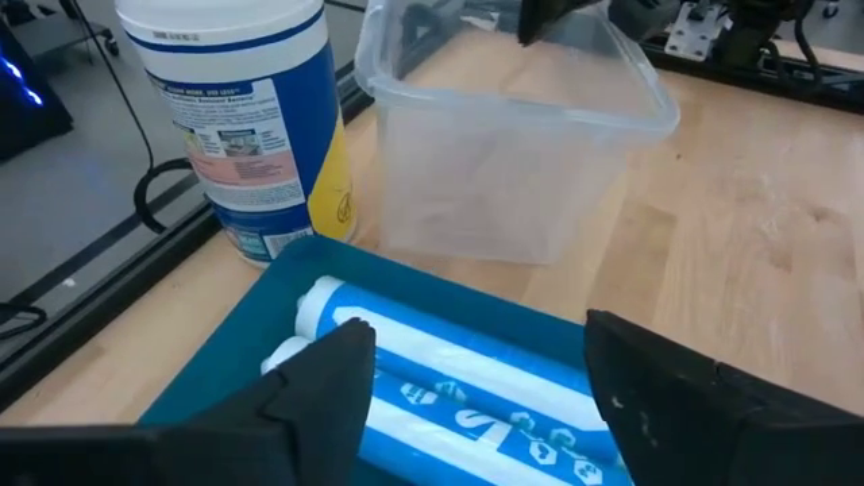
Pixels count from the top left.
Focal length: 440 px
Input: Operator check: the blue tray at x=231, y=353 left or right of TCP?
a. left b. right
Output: a.
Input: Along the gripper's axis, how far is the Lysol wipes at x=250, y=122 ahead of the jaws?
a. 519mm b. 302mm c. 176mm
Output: c.
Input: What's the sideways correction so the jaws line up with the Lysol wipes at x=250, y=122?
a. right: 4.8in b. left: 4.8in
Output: b.
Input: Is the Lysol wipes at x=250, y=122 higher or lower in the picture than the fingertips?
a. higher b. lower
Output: a.
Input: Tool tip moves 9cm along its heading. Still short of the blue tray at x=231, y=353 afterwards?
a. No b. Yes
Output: b.
